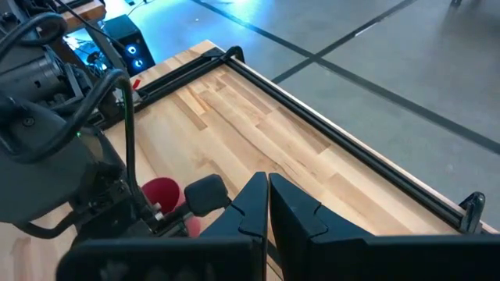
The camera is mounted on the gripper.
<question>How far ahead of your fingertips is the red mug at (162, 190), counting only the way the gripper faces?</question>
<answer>272 mm from the fingertips.</answer>
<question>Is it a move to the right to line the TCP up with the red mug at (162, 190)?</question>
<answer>nope</answer>
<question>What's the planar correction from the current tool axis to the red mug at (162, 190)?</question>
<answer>The gripper should go 155 mm left and 173 mm down.</answer>
